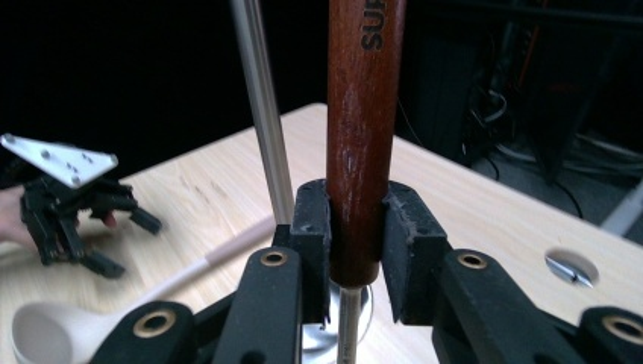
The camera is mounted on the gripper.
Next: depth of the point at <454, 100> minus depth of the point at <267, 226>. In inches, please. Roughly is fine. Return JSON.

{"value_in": 37}

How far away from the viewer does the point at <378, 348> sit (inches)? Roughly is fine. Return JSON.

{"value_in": 12}

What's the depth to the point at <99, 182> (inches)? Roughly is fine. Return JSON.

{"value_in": 16}

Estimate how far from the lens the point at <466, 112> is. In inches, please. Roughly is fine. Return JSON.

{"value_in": 55}

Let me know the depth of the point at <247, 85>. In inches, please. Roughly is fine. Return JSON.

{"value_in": 8}

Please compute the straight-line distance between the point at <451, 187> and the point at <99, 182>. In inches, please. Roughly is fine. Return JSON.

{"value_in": 18}

